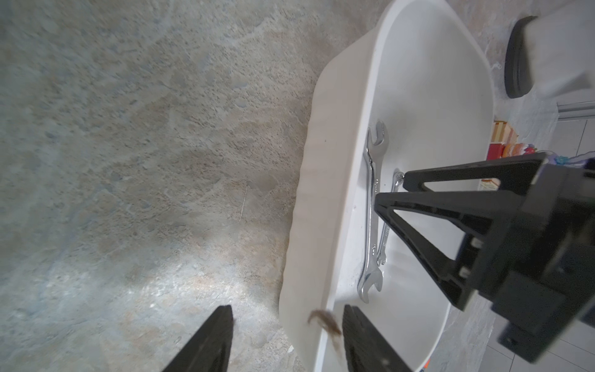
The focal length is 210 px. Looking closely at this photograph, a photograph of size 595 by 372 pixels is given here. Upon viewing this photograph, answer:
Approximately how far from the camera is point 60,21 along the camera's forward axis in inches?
3.50

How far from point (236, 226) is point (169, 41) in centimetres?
10.5

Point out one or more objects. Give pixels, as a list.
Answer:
- large chrome wrench (372, 205)

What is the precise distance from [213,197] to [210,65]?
73 mm

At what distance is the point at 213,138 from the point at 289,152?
0.176 ft

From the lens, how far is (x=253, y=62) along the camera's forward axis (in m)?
0.131

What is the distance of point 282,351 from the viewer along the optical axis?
181 millimetres

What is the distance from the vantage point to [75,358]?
0.109 meters

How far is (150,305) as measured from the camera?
0.404ft

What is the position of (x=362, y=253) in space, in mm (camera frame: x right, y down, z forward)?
(72, 56, 208)

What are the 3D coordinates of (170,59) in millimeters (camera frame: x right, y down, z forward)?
(-63, -66, 110)

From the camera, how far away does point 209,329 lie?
0.075 m

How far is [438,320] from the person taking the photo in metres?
0.195

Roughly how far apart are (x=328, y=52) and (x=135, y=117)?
0.135m

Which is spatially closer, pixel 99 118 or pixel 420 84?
pixel 99 118

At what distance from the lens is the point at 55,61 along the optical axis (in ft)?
0.295

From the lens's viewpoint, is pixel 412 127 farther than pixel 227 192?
Yes

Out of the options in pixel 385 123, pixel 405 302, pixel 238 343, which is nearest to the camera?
pixel 238 343
